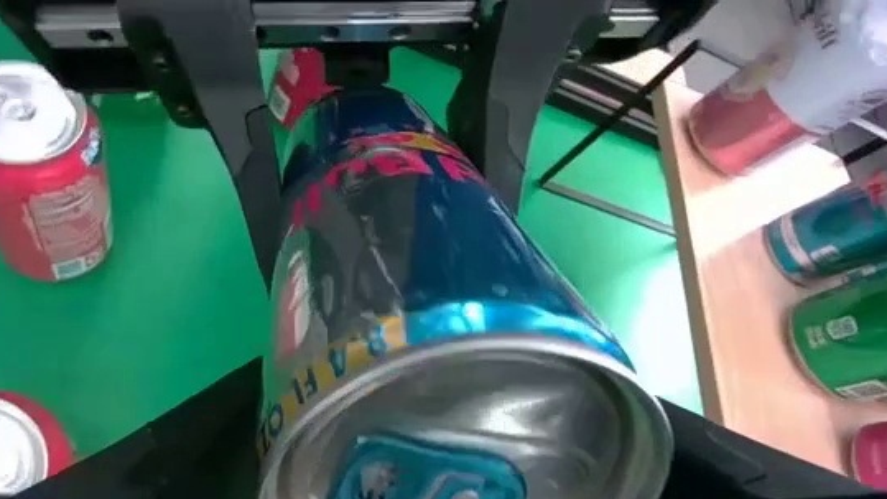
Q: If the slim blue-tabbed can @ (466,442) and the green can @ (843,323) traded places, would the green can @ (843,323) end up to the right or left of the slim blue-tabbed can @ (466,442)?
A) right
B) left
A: B) left
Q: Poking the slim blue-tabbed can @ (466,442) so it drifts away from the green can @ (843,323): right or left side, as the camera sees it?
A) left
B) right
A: B) right
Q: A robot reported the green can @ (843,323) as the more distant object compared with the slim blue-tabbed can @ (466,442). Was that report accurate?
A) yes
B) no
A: A) yes
